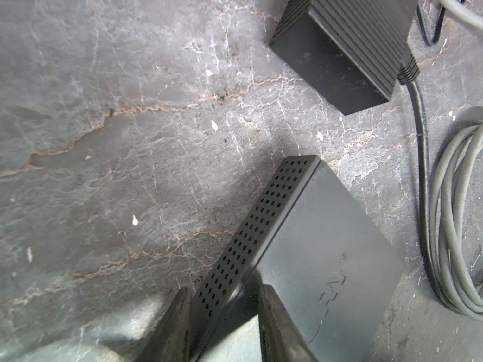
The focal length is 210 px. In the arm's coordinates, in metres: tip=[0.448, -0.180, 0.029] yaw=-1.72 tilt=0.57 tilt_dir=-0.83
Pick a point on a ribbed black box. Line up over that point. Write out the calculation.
Ribbed black box: pixel (339, 41)
Where the gripper would land: (223, 302)
Offset right in the picture ≈ 0.052 m
Offset up in the picture ≈ 0.110 m
Picture right, in the arm's axes = (cos(yaw), sin(yaw)) = (cos(-1.72), sin(-1.72)) = (-0.149, -0.989)
Picture up, in the arm's axes = (-sin(yaw), cos(yaw)) = (0.989, -0.149)
Move = offset right × picture right + offset up × picture up = 0.052 × (-0.149, -0.989) + 0.110 × (0.989, -0.149) = (0.101, -0.068) m
New position = tip + move = (0.448, -0.180) + (0.101, -0.068) = (0.549, -0.248) m
Length of the move = √(0.101² + (-0.068)²) = 0.122 m
Already lined up (within 0.02 m)? 0.122 ≥ 0.02, so no
